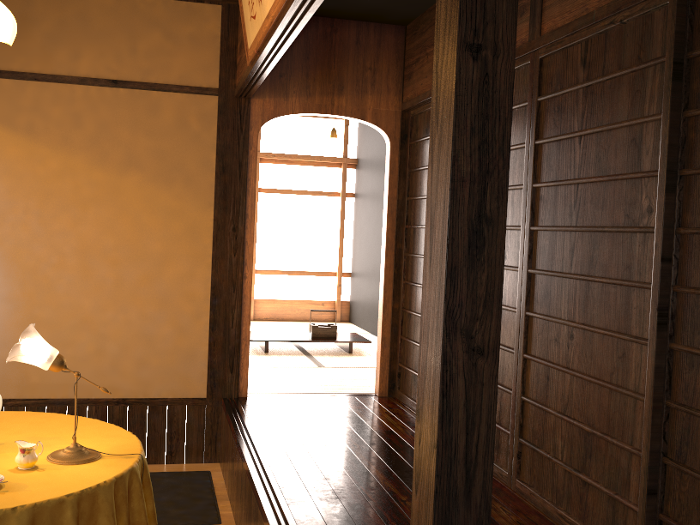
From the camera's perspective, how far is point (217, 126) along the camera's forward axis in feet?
16.3

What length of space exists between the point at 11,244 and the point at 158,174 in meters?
1.01

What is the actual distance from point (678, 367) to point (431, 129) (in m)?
1.63

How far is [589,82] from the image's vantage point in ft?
9.88

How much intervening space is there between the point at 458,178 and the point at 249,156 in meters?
3.91

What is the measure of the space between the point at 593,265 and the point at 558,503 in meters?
1.00

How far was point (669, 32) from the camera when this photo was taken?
100 inches

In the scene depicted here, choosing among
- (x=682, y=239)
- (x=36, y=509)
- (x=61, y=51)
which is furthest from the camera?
(x=61, y=51)

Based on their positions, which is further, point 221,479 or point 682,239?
point 221,479

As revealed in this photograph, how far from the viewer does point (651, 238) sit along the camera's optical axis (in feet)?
8.66

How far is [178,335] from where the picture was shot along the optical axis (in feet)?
16.3

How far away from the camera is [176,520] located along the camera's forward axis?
4.06 m

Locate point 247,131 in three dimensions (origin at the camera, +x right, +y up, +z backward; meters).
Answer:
(-0.68, 0.87, -5.02)

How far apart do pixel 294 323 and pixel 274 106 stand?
14.9 ft

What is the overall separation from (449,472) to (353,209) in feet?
42.1

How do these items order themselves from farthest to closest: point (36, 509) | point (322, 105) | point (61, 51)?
point (322, 105), point (61, 51), point (36, 509)

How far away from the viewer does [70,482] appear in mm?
2568

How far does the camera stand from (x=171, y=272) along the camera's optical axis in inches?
195

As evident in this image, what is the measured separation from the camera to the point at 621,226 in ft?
9.21

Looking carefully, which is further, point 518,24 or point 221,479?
point 221,479

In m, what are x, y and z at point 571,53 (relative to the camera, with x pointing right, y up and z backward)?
(0.92, 0.87, -3.18)

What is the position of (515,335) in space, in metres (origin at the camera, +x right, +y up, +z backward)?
(0.76, -0.34, -3.54)

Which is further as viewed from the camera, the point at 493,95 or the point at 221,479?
the point at 221,479
